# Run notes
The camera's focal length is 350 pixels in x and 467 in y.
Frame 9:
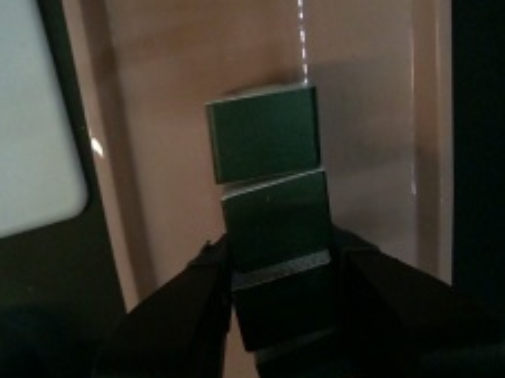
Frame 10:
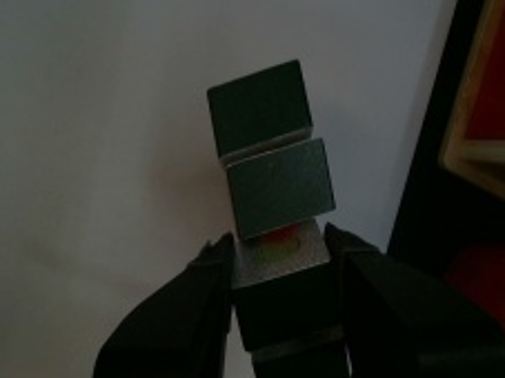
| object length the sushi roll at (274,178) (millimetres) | 32 |
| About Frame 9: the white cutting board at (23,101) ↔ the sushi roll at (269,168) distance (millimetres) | 115 |
